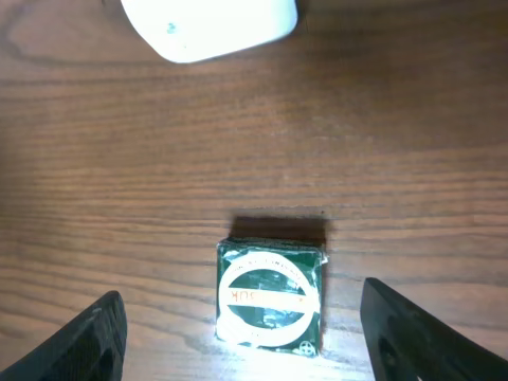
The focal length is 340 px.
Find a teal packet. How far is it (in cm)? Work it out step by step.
Position in the image: (269, 294)
Edges: (217, 291), (321, 300)
Size in pixels = √((321 − 217)² + (300 − 291)²) = 104 px
Physical size ≈ 6.0 cm
Depth = focal length × physical size ÷ size in pixels = 340 × 6.0 ÷ 104 = 19.6 cm
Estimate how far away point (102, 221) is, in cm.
25.4
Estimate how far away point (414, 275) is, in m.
0.196
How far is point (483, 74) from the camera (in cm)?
18.4
